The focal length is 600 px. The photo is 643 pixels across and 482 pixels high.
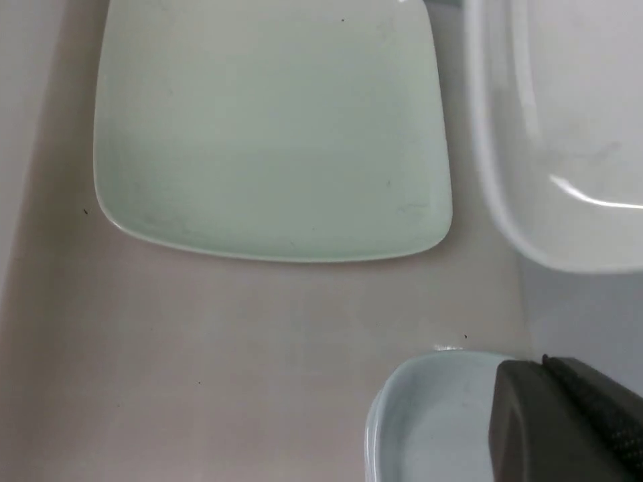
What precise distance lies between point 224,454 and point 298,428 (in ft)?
0.15

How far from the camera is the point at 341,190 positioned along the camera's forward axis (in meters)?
0.42

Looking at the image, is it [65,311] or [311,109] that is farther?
[311,109]

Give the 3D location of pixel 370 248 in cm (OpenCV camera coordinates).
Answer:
(3.2, 0.5, 39.5)

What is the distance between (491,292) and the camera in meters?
0.43

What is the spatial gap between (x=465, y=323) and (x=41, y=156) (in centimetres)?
30.0

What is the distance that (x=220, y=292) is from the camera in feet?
1.26

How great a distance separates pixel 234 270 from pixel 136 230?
68mm

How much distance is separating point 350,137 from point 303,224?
0.08 m

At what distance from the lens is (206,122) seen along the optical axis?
41.3 centimetres

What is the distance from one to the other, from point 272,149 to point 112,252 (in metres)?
0.13

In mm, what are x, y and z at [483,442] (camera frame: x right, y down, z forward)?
(100, 124, 374)

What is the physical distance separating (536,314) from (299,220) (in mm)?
171

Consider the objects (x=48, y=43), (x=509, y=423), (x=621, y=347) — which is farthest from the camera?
(x=48, y=43)

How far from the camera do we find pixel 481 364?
1.208ft

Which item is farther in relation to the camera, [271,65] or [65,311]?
[271,65]

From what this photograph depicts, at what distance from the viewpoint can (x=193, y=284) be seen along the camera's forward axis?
1.251ft

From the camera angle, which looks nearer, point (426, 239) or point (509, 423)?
point (509, 423)

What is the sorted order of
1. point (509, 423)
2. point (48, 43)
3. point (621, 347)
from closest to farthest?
point (509, 423) → point (621, 347) → point (48, 43)

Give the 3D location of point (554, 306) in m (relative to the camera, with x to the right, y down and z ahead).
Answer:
(0.150, 0.042, 0.391)

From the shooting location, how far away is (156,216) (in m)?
0.37

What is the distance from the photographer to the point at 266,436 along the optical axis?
0.36 metres

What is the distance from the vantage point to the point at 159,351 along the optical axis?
1.187ft
